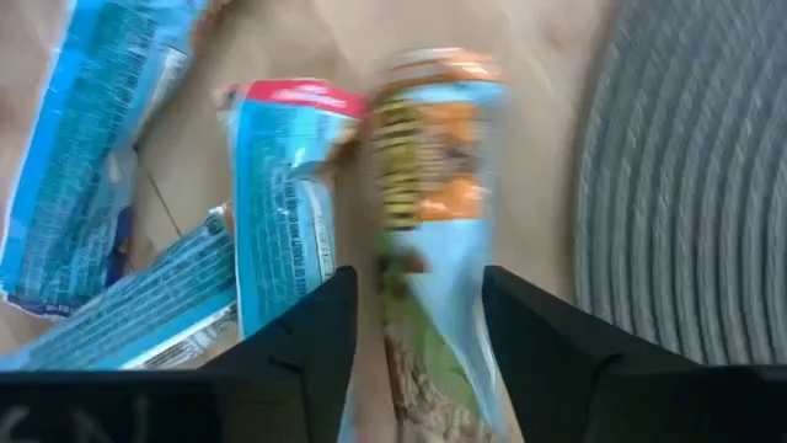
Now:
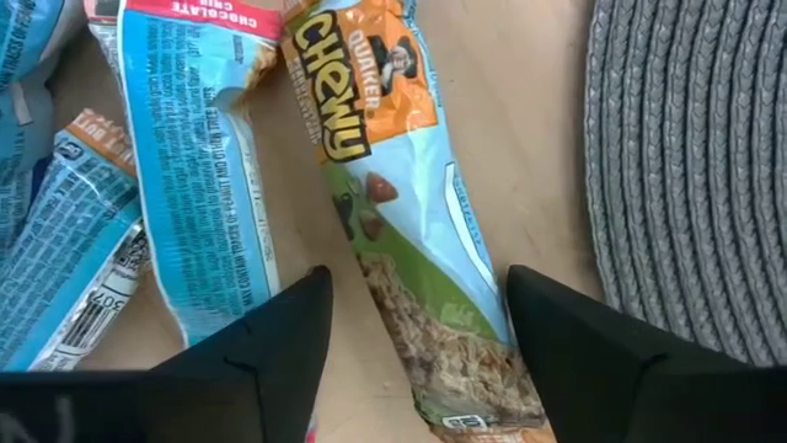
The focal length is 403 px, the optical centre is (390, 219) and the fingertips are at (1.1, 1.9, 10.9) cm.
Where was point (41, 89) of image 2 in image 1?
[130, 152]
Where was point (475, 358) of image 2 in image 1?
[458, 426]
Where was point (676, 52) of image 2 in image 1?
[669, 156]
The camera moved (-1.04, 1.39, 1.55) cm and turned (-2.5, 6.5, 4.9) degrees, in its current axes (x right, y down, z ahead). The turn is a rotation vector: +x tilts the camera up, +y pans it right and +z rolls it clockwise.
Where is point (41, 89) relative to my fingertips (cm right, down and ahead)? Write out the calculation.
In image 1: (130, 152)
Lens distortion: small
Corrected for the turn = (130, 152) rotated by (2.5, -6.5, -4.9) degrees = (51, 154)
Parallax in y = 154 − 89 = 65 px
Pixels from centre = 154 − 219 = -65 px
Depth = (focal length × move down − pixels from centre × move ahead) / parallax = (403 × 1.39 − (-65) × 1.55) / 65 = (560.17 − (-100.75)) / 65 = 660.92 / 65 = 10.2 cm
Right of the camera ≈ -9.0 cm
Down from the camera ≈ -3.3 cm
Offset = (right, down, depth) − fingertips = (-9.0, -3.3, 10.2) − (1.1, 1.9, 10.9) = (-10.1, -5.2, -0.7) cm
Between the fingers? no
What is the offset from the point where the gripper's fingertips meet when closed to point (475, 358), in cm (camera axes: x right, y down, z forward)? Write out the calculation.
In image 1: (458, 426)
Lens distortion: small
Corrected for the turn = (458, 426) rotated by (2.5, -6.5, -4.9) degrees = (427, 397)
Parallax in x = 427 − 475 = -48 px
Pixels from centre = 427 − 390 = 37 px
Depth = (focal length × move right − pixels from centre × move ahead) / parallax = (403 × (-1.04) − 37 × 1.55) / (-48) = (-419.12 − 57.35) / (-48) = -476.47 / (-48) = 9.9 cm
Right of the camera = (x − centre x) × depth / focal length = (475 − 390) × 9.9 / 403 = 2.1 cm
Down from the camera = (y − centre y) × depth / focal length = (358 − 219) × 9.9 / 403 = 3.4 cm
Offset = (right, down, depth) − fingertips = (2.1, 3.4, 9.9) − (1.1, 1.9, 10.9) = (1.0, 1.5, -1.0) cm
Between the fingers? maybe
